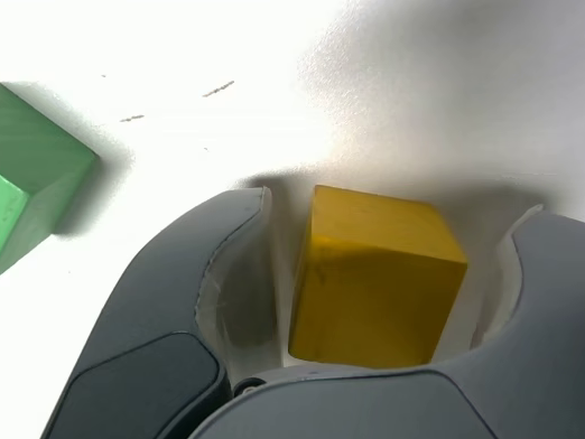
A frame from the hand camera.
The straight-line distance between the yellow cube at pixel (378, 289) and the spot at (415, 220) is 1.1 inches.
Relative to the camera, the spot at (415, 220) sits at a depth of 5.1 inches.
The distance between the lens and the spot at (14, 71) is 5.5 inches.
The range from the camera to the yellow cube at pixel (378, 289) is 4.4 inches.
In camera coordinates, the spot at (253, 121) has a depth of 5.5 inches.
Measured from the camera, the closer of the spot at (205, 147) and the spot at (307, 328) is the spot at (307, 328).
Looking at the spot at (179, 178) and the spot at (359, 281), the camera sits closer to the spot at (359, 281).
